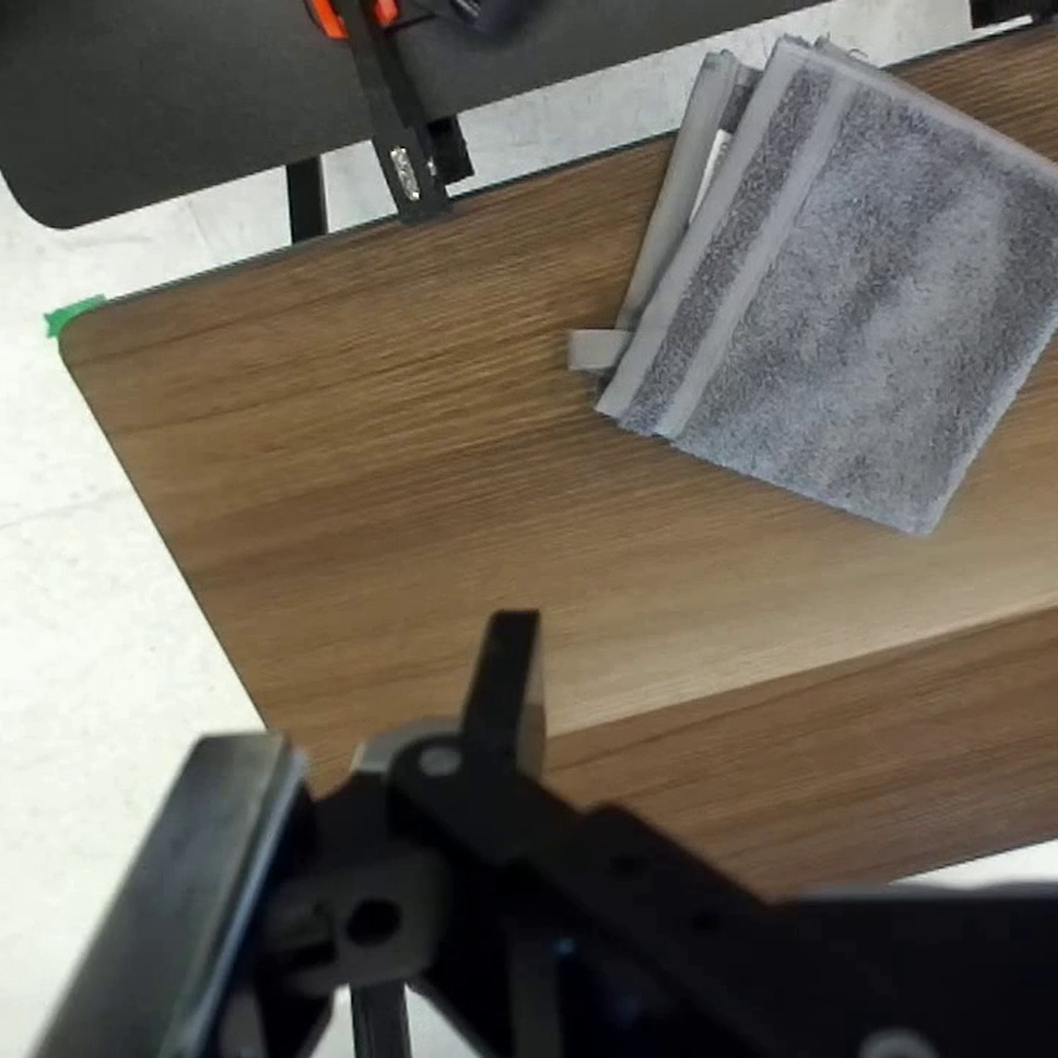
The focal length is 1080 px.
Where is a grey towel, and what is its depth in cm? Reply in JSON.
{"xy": [895, 247], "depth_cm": 45.8}
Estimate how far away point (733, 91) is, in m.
0.449
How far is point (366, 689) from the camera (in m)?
0.566
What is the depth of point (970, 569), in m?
0.553
